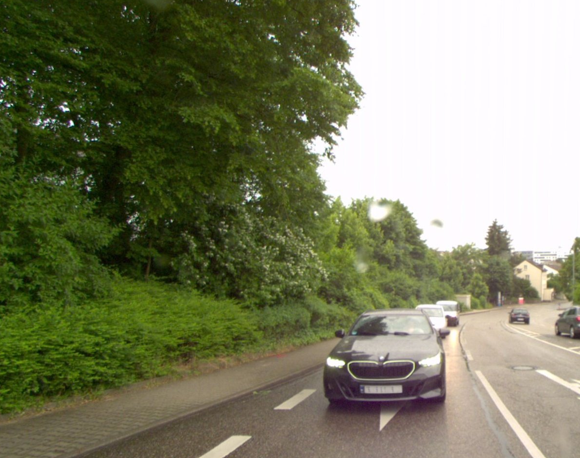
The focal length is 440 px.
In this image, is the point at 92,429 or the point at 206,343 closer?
the point at 92,429

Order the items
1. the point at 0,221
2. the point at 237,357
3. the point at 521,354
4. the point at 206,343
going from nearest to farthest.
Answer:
1. the point at 0,221
2. the point at 206,343
3. the point at 237,357
4. the point at 521,354

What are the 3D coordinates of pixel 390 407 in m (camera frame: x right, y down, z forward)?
(1.34, 2.42, 5.69)

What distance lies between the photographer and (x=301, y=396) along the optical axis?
827 centimetres

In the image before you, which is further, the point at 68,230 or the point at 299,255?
the point at 299,255

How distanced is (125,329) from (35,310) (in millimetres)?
1242

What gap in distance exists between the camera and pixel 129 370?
8.26 metres

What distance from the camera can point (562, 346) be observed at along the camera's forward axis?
14206mm

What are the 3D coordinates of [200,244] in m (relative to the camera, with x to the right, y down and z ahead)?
(-2.20, 0.50, 13.37)

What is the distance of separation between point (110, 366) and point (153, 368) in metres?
1.03

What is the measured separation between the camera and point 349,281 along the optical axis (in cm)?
2493

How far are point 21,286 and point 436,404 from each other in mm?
6187

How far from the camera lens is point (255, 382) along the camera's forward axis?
9355mm

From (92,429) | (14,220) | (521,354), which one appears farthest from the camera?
(521,354)

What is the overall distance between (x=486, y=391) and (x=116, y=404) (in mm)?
6332

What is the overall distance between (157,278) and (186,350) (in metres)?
4.14

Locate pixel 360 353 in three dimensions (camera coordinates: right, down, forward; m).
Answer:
(1.04, 1.85, 6.44)

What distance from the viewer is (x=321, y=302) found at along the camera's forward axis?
20.9 meters

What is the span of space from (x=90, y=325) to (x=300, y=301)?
9.73 metres

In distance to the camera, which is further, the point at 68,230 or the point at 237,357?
the point at 237,357

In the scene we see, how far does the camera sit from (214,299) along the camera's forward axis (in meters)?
13.7

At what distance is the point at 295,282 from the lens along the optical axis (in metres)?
15.8

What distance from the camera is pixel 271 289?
14107 millimetres
